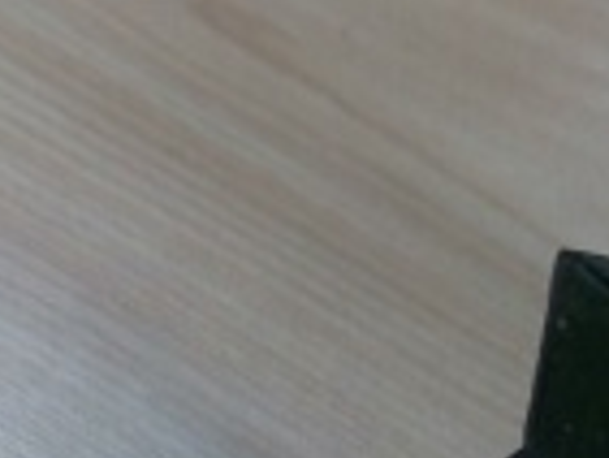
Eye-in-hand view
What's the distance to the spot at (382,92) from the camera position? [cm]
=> 18.7 centimetres.
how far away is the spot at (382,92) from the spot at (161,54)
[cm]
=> 4.3 centimetres.
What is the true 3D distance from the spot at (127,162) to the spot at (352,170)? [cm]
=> 4.1 centimetres.
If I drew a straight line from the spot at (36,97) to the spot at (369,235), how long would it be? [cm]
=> 6.4 centimetres.
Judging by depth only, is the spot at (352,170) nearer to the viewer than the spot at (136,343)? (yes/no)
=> No.
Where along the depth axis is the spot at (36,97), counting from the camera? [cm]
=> 16.5 centimetres.
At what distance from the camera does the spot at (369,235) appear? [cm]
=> 17.3 centimetres.
